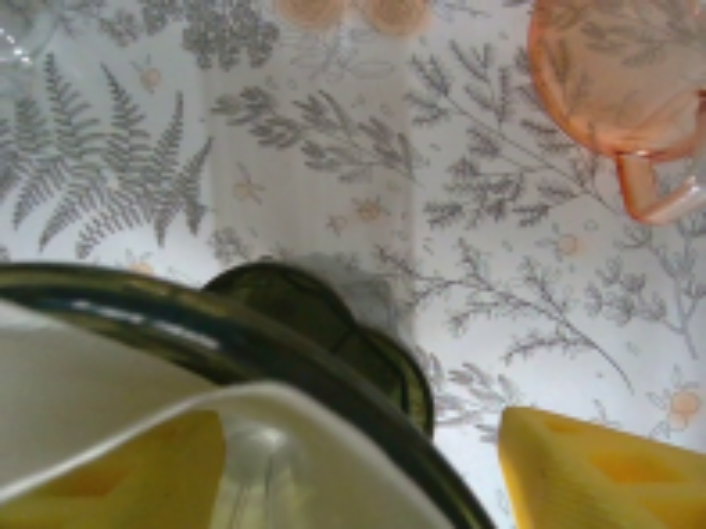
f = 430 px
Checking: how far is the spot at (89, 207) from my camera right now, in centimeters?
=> Its depth is about 22.2 cm.
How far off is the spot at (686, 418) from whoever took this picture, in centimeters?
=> 20.3 cm.
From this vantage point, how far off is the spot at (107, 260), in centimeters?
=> Roughly 22.2 cm.
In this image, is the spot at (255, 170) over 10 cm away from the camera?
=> Yes
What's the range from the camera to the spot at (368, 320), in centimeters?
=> Approximately 21.3 cm.
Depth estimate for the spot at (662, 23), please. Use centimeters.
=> Roughly 19.4 cm.
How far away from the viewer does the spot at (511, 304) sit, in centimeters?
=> 20.7 cm, roughly.
